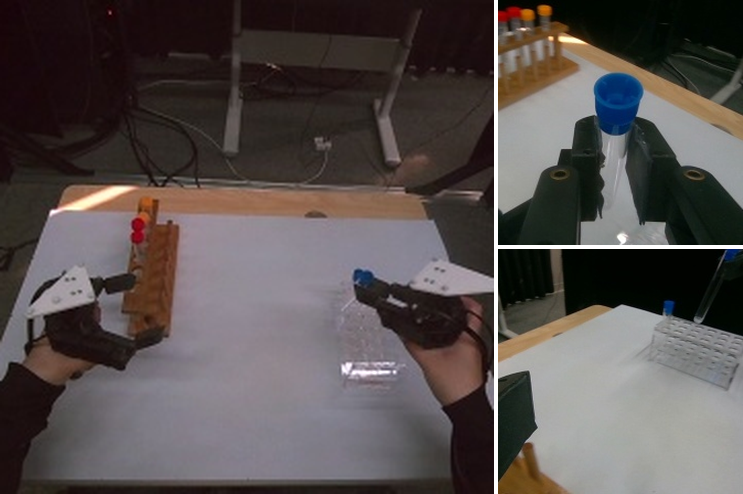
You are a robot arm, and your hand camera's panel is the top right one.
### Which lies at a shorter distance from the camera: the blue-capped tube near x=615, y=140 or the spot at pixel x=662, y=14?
the blue-capped tube near x=615, y=140

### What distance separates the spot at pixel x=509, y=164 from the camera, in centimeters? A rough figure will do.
30 cm

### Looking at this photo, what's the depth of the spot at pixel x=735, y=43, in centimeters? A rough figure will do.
203 cm

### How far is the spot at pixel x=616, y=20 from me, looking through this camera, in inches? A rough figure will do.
60 in

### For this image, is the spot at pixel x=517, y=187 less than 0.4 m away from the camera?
yes

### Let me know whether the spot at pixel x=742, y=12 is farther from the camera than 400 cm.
no

